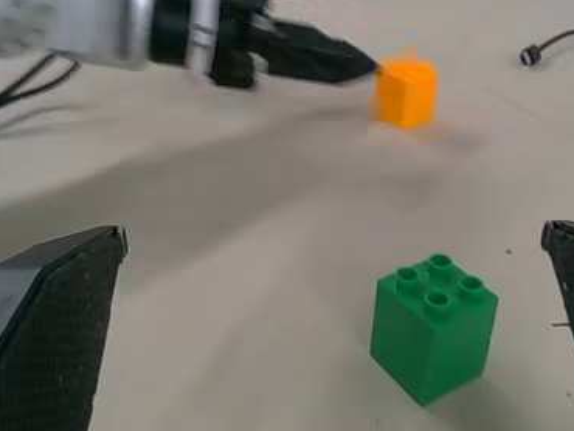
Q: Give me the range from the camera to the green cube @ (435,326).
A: 20.5 centimetres
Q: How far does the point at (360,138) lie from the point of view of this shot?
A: 40.8 centimetres
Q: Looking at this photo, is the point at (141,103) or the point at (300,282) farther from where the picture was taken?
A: the point at (141,103)
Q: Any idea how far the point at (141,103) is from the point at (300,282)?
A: 23.8 centimetres
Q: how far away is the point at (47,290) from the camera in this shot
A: 7.6 centimetres
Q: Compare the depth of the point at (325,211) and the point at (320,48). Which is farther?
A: the point at (320,48)
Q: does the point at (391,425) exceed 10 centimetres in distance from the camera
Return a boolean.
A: true
